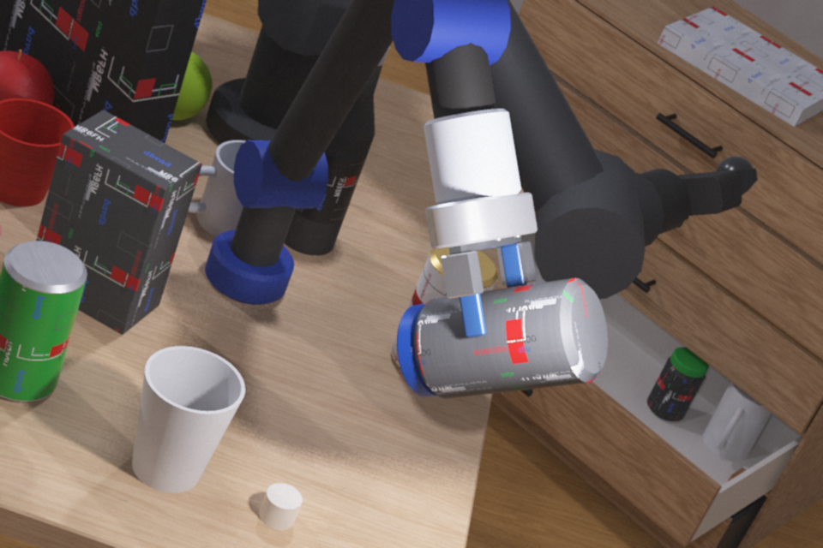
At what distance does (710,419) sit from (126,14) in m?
1.363

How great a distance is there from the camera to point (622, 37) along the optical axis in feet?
8.421

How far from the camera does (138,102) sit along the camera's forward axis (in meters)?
1.692

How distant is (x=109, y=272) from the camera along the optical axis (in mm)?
1514

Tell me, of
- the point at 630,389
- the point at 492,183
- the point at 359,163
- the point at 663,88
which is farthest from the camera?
the point at 630,389

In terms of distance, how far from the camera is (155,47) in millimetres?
1661

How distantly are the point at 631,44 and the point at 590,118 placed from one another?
5.51 inches

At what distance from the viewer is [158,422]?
1350 millimetres

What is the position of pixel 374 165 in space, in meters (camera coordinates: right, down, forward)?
(-0.041, -0.120, 1.921)

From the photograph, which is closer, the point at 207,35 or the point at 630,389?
the point at 207,35

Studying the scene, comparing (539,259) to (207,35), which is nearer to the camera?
(539,259)

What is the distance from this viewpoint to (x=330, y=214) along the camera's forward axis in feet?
5.615

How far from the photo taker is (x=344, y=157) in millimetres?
1673

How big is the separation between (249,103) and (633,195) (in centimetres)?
43.3

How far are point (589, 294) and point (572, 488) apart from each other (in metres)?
1.446

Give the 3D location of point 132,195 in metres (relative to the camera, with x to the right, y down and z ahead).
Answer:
(-0.236, -0.066, 1.469)

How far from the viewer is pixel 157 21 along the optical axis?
1.641 m
